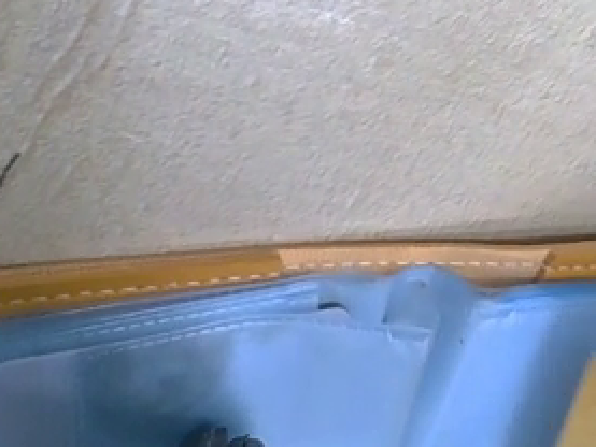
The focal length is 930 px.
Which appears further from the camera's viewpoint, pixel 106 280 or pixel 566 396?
pixel 566 396

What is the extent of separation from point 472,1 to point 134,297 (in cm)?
5.9

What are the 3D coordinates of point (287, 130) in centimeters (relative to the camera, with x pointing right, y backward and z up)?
(-0.2, -12.2, 1.2)

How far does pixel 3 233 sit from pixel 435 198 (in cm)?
6.2

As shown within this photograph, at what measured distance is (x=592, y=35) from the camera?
0.13 meters

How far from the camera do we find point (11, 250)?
0.390 feet

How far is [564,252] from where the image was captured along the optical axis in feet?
0.49

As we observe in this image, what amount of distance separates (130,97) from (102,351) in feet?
0.12

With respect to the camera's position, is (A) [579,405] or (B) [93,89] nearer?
(B) [93,89]

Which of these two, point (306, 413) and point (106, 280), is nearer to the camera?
point (106, 280)

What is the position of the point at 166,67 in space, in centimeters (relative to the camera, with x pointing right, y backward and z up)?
(-1.6, -11.0, 1.8)

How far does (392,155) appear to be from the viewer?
130 millimetres

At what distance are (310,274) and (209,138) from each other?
0.091 feet

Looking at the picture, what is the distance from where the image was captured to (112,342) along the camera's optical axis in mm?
128

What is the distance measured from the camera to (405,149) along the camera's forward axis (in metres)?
0.13

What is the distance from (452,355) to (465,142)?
1.47 inches

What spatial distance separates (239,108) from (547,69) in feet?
0.14

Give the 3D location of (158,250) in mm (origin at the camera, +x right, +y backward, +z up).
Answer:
(-19, -127, -4)

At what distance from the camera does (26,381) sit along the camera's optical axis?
0.13 meters

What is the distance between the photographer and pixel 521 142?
5.38 inches

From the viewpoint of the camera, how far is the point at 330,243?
0.14 meters
